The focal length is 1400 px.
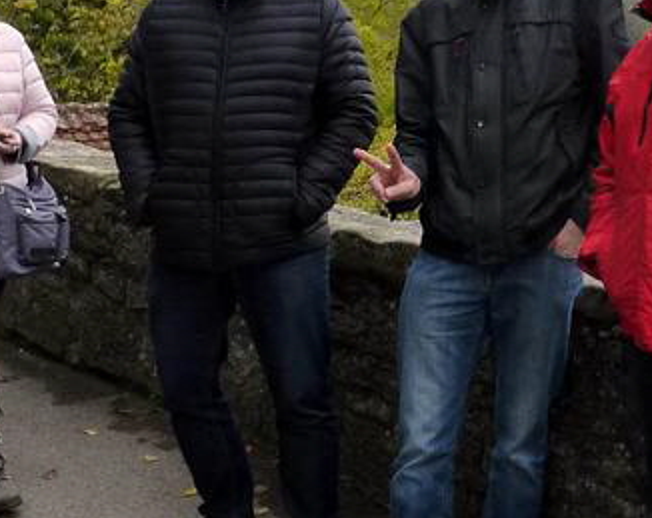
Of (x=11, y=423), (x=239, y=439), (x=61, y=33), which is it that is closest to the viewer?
(x=239, y=439)

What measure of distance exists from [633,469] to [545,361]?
0.35m

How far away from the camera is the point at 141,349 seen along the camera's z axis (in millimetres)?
5487

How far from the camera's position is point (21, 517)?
4.38m

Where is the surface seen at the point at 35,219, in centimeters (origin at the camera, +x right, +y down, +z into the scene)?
(-88, -12, 429)

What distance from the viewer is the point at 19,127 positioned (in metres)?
4.38

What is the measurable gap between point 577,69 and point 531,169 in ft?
0.84

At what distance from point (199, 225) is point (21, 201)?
884 mm

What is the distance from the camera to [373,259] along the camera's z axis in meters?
4.17

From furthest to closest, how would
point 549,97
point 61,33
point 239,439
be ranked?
point 61,33 > point 239,439 > point 549,97

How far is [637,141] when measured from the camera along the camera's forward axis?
2.85m

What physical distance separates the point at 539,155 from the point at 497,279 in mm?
316

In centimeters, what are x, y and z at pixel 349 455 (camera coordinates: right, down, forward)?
(7, 62, 445)

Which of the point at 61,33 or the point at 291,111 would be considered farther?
the point at 61,33

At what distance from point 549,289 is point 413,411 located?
45 cm

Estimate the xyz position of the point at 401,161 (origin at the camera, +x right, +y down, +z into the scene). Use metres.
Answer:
(0.18, -0.23, 3.29)

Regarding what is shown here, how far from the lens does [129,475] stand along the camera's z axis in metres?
4.73

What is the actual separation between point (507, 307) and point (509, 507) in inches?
19.7

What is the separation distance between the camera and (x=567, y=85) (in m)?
3.25

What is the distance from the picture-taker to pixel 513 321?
3.34 m

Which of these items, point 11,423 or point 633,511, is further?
point 11,423

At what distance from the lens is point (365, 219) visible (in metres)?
4.52

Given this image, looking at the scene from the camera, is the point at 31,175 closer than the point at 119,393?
Yes
